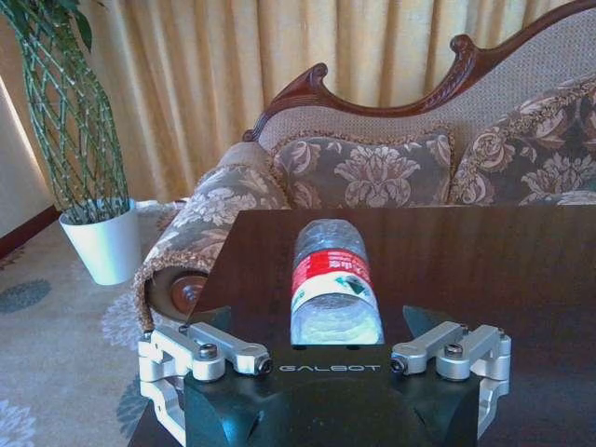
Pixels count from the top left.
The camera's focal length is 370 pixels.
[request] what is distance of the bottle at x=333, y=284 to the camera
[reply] Approx. 248 mm.
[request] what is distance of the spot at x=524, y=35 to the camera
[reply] Approx. 1414 mm.
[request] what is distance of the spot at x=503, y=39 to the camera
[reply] Approx. 1858 mm.
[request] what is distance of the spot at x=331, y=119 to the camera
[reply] Approx. 1506 mm.
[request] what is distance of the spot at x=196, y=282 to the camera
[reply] Approx. 872 mm.
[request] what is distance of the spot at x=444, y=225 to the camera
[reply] Approx. 438 mm.
